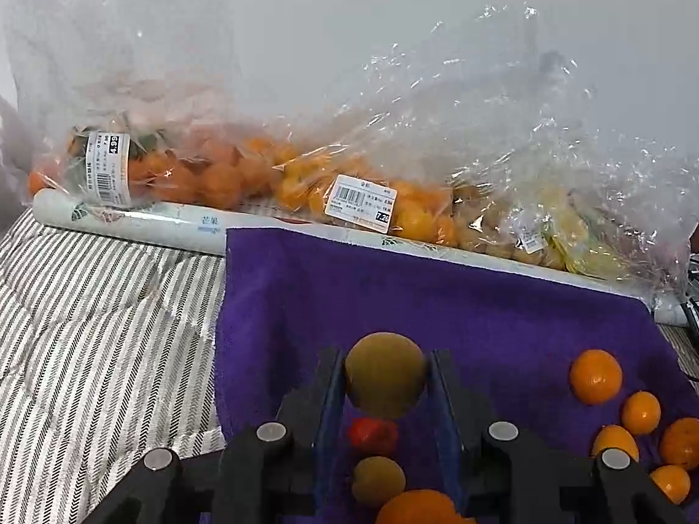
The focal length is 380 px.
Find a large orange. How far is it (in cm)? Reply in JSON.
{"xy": [594, 376], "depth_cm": 22.4}
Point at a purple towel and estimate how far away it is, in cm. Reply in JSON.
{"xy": [300, 293], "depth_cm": 22.3}
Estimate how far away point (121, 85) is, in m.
0.187
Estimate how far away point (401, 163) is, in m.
0.321
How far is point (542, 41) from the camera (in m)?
0.322
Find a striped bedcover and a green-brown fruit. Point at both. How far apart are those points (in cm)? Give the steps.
Striped bedcover: pixel (75, 354), depth ≈ 16.4 cm
Green-brown fruit: pixel (386, 365), depth ≈ 11.0 cm
Gap across the image ≈ 18.5 cm
Depth gap = 16.4 - 11.0 = 5.4 cm
Distance = √(gap across the image² + depth gap²) = √(18.5² + 5.4²) = 19.3 cm
